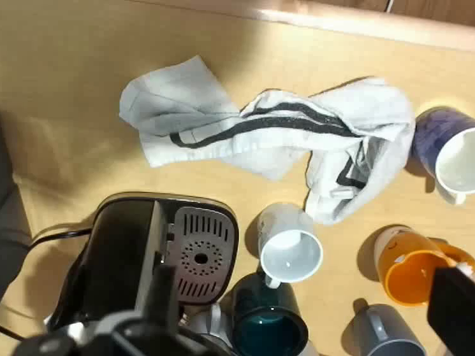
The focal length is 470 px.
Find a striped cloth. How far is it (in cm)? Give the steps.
Position in the image: (265, 130)
Opposite edges: (128, 124), (407, 157)
Apparent size = sqrt((407 - 128)^2 + (157 - 124)^2) = 281 px
Physical size: about 33.5 cm
Depth = focal length * physical size / apparent size = 470 * 33.5 / 281 = 56.0 cm
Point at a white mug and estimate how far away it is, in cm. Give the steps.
Position in the image: (289, 248)
Opposite edges: (281, 203), (295, 282)
Apparent size = sqrt((295 - 281)^2 + (282 - 203)^2) = 80 px
Physical size: about 10.5 cm
Depth = focal length * physical size / apparent size = 470 * 10.5 / 80 = 61.7 cm
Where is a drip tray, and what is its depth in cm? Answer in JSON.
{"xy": [202, 251], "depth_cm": 62.5}
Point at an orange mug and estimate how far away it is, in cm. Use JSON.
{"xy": [409, 274], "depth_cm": 63.1}
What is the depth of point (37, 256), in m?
0.656
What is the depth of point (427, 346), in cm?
76.1
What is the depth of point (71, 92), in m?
0.544
